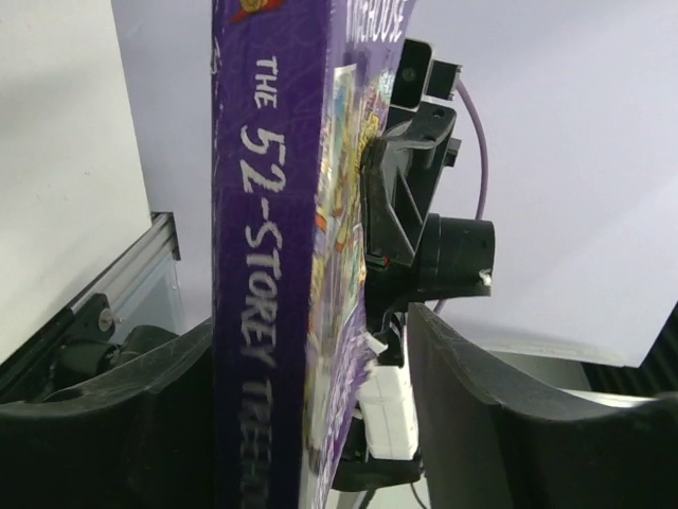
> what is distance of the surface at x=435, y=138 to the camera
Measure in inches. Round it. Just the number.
10
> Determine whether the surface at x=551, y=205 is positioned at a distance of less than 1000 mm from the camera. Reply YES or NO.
YES
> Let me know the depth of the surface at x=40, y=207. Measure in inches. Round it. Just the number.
19
